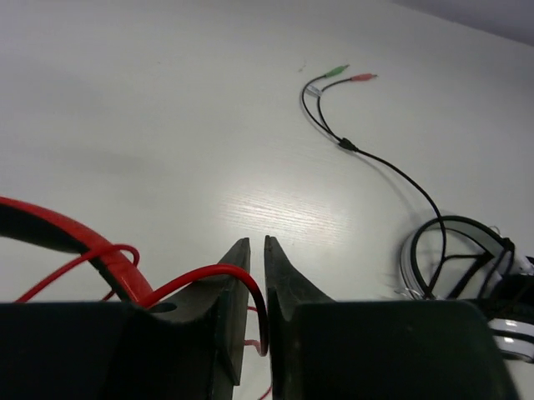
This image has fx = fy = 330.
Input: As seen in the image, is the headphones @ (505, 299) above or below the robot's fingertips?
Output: Below.
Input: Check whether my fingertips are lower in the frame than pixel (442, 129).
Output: Yes.
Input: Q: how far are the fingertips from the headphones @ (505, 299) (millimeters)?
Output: 355 mm.
